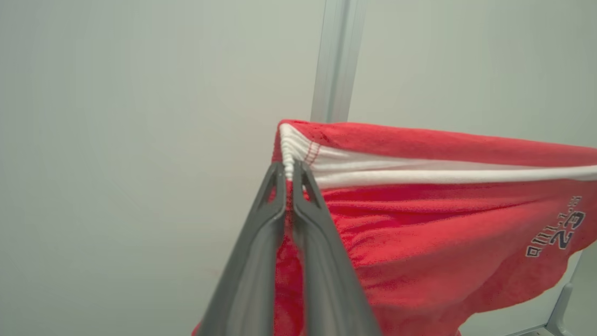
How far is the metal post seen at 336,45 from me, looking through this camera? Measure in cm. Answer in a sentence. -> Along the camera's viewing axis, the metal post seen at 336,45 is 42.2 centimetres out.
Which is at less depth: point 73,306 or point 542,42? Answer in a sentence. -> Point 73,306 and point 542,42 differ in depth, and the closer of them is point 73,306.
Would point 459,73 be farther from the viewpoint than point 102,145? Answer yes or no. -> Yes.
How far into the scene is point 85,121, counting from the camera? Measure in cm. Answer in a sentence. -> Along the camera's viewing axis, point 85,121 is 33.5 centimetres out.
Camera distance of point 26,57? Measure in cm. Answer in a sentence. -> The z-distance from the camera to point 26,57 is 29.3 centimetres.
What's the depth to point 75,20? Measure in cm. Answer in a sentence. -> From the viewpoint of this photo, point 75,20 is 30.0 centimetres away.
